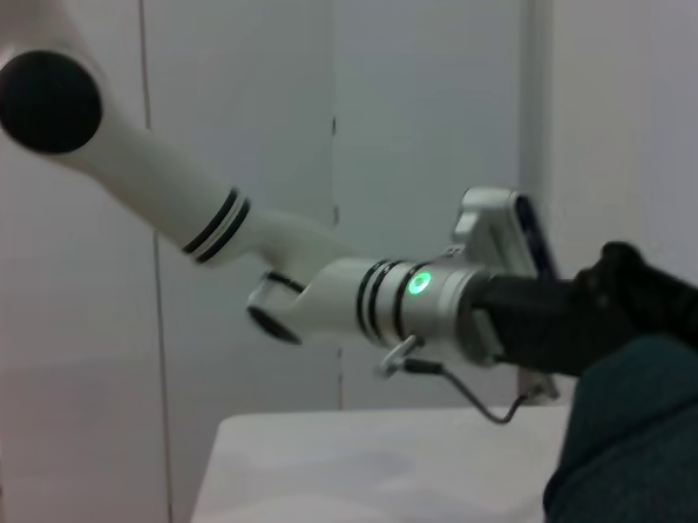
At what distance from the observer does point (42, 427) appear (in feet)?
4.70

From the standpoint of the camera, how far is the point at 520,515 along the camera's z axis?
51.8 centimetres

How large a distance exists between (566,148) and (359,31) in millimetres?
475

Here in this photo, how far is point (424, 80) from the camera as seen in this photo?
1417 millimetres

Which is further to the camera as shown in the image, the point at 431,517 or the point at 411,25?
the point at 411,25

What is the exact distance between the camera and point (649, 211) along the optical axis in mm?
961

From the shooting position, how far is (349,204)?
146.6 centimetres

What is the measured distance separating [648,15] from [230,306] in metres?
0.90

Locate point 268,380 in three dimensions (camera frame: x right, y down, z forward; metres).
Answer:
(-0.166, 0.245, 1.458)

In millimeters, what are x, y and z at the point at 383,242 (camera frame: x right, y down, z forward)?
(71, -40, 1466)

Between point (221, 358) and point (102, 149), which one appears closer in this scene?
point (102, 149)

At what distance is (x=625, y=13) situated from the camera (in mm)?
1011

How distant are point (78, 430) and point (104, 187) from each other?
1131 millimetres

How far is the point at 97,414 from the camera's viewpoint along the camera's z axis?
143.5 cm

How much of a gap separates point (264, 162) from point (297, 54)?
8.92 inches

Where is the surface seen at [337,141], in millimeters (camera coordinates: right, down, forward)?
(-24, -246, 1453)

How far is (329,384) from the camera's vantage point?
1.47 metres

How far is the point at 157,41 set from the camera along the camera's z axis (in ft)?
4.75

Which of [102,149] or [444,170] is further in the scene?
[444,170]

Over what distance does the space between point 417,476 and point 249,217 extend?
10.14 inches

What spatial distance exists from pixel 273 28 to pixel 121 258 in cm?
55.1
